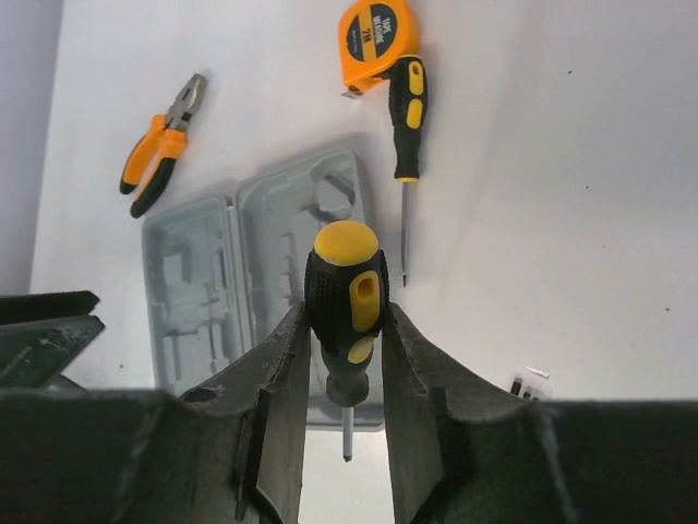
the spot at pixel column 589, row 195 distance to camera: 9.7 inches
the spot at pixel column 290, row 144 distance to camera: 14.1 inches
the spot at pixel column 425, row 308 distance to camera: 11.6 inches
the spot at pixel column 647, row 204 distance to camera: 9.1 inches
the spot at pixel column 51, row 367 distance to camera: 10.1 inches
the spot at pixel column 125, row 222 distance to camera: 18.7 inches
